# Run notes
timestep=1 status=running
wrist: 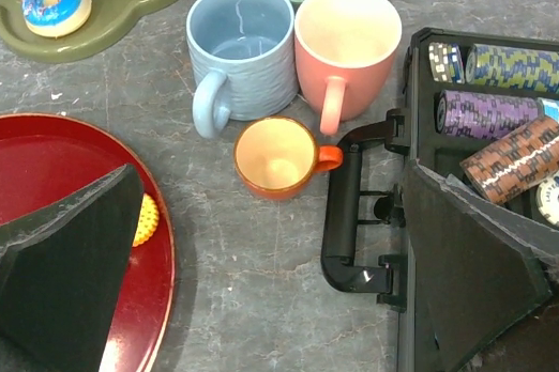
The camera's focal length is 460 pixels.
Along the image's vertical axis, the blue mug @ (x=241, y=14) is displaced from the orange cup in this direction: up.
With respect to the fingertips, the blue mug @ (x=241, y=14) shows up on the left side of the frame.
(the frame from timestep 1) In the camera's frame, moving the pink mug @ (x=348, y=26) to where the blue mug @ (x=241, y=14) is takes 9.1 centimetres left, 2.0 centimetres up and 4.6 centimetres forward.
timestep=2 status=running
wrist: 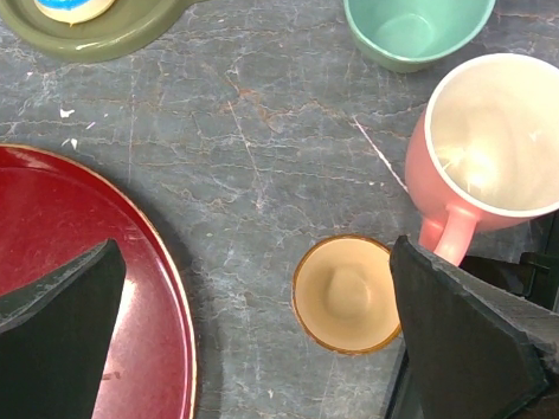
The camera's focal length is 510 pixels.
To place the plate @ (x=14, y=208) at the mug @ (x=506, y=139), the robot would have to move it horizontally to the right in the image.
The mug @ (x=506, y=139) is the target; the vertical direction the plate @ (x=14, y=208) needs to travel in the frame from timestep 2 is up.
